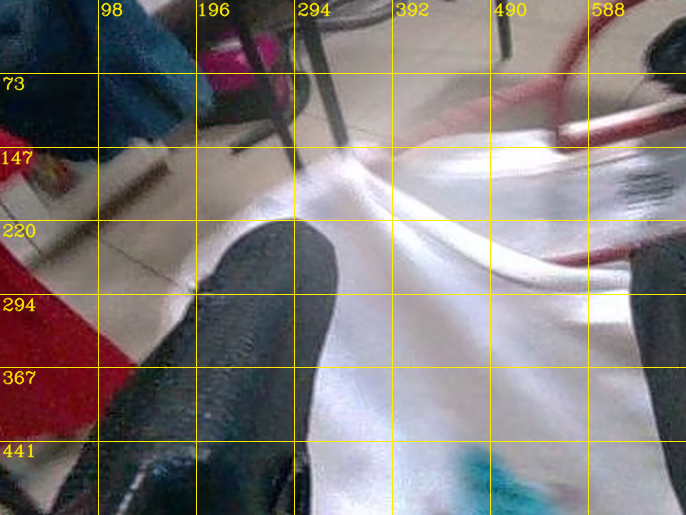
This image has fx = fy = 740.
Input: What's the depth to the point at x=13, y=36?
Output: 87.8 centimeters
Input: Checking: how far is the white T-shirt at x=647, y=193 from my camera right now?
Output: 26.0 centimeters
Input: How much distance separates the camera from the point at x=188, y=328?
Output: 7.8 centimeters
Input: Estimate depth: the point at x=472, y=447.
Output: 30.2 centimeters
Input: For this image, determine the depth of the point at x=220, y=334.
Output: 7.4 centimeters
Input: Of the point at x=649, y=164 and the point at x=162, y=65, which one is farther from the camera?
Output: the point at x=162, y=65
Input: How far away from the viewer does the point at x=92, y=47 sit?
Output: 88.0 centimeters
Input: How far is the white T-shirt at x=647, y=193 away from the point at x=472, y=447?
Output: 12.4 centimeters
